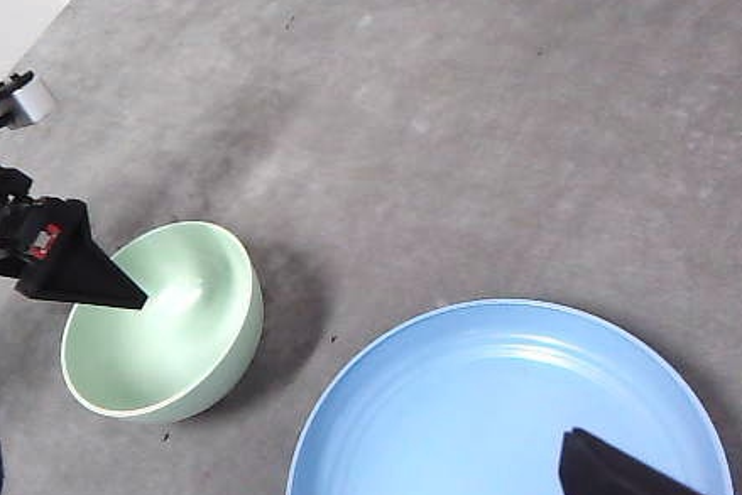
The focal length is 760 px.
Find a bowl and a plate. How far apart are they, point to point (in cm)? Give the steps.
Bowl: at (166, 320), depth ≈ 52.1 cm
Plate: at (512, 487), depth ≈ 36.7 cm
Difference in the image plane ≈ 20.2 cm
Depth difference = 52.1 - 36.7 = 15.4 cm
Total distance = √(difference in the image plane² + depth difference²) = √(20.2² + 15.4²) = 25.4 cm
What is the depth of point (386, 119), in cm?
55.2
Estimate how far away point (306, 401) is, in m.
0.45
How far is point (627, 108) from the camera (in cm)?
46.4
